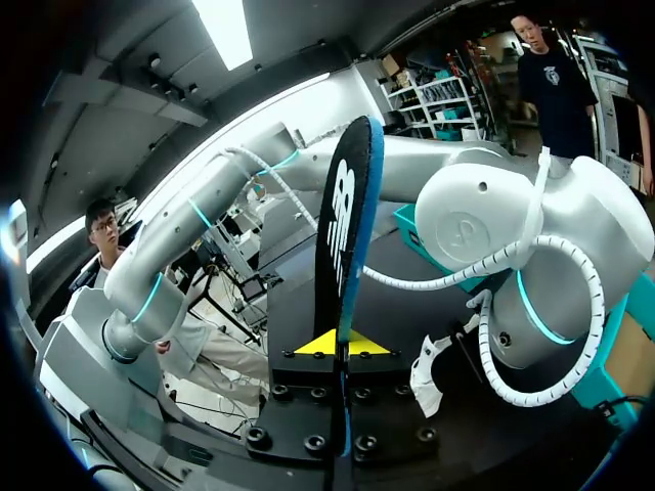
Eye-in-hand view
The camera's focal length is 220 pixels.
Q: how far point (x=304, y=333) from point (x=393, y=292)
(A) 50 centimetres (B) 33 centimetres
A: B
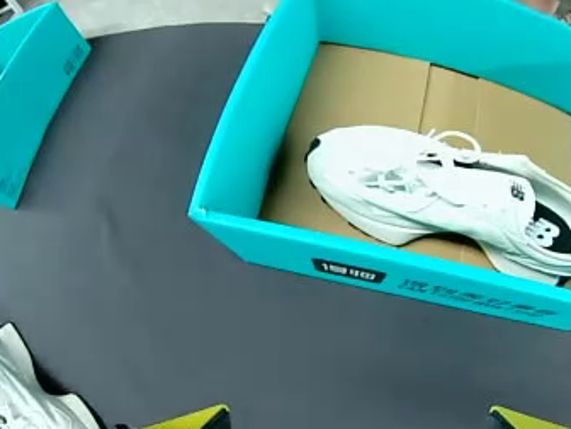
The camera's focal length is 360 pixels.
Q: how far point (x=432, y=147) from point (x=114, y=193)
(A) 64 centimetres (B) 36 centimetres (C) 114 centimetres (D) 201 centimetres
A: B
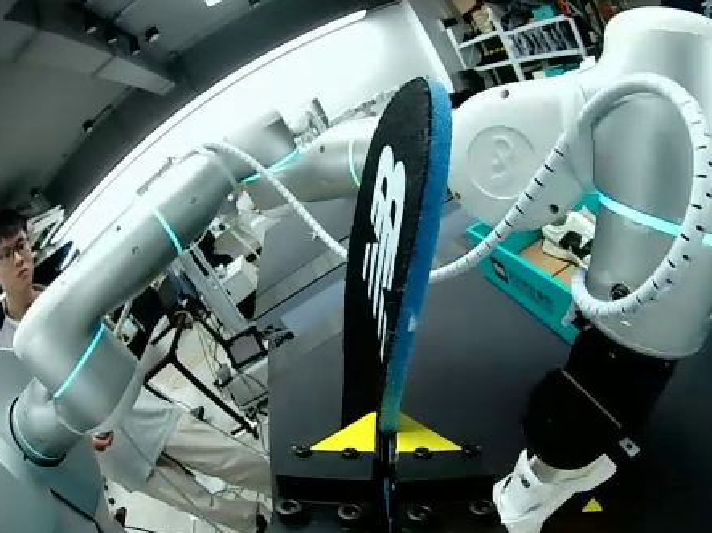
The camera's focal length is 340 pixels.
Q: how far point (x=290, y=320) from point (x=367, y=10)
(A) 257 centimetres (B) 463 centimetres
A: B
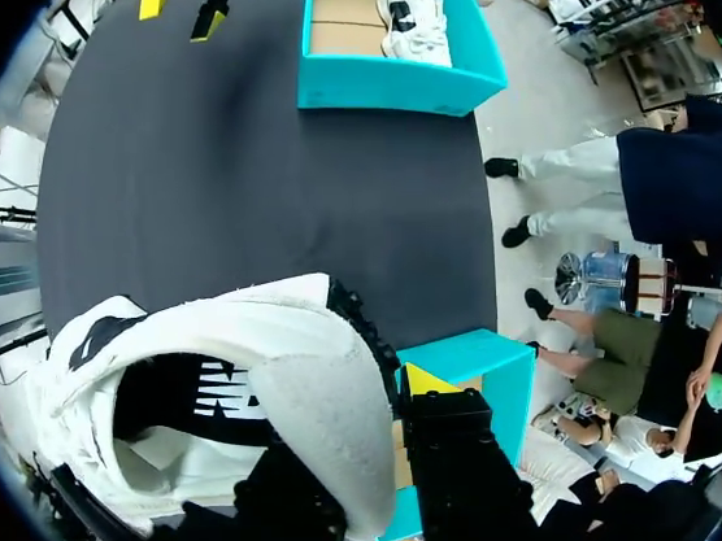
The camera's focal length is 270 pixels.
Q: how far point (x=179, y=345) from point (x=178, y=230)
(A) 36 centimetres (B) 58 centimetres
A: A
